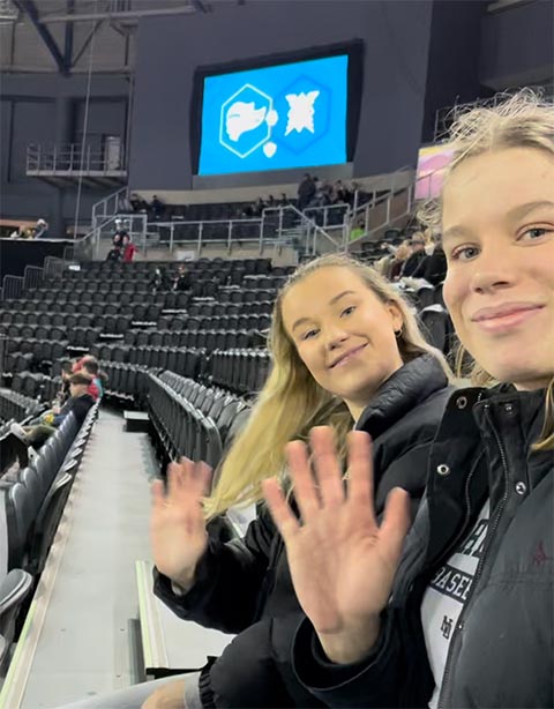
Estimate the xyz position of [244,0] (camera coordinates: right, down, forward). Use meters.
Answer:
(-0.53, -5.72, 11.95)

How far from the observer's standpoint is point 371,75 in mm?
10453

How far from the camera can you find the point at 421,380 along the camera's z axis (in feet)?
2.86

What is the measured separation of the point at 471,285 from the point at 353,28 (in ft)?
36.5

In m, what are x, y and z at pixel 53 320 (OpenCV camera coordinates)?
(-2.77, -0.42, 9.15)

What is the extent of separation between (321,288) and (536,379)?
52 centimetres

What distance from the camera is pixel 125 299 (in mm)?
9461

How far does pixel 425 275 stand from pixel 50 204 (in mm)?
12399

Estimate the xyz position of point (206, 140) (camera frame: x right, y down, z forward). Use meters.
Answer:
(-1.16, -3.51, 12.10)

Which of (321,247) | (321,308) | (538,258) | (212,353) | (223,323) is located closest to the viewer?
(538,258)

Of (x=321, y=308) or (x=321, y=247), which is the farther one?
(x=321, y=247)

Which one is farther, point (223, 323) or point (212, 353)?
point (223, 323)

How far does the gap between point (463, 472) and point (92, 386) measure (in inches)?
164

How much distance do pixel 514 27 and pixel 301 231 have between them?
390 centimetres

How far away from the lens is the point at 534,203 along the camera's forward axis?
21.4 inches

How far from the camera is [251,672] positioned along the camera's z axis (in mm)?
848

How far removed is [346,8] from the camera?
422 inches

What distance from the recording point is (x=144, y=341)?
7.76 metres

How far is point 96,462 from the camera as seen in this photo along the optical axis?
395 centimetres

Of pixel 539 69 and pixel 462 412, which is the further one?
pixel 539 69

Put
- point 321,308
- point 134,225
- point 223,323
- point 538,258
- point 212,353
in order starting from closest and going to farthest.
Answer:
point 538,258 < point 321,308 < point 212,353 < point 223,323 < point 134,225

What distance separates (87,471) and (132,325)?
531 centimetres

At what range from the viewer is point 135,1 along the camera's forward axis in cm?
1309
